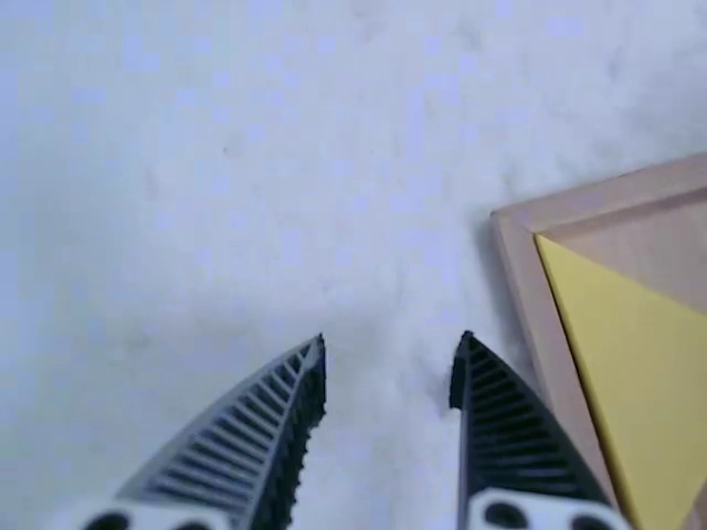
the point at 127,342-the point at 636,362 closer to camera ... point at 636,362
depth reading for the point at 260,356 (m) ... 0.147
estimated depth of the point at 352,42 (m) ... 0.148
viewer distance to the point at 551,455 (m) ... 0.087
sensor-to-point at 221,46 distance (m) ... 0.152
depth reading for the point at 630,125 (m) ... 0.139
